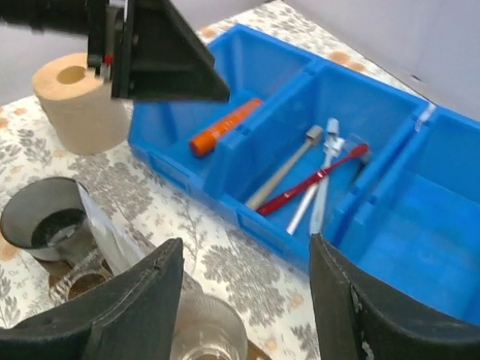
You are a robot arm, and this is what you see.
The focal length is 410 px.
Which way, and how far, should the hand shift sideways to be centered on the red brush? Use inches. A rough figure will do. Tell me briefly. Roughly 6 in right for the red brush.
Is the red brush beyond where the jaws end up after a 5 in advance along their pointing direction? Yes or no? Yes.
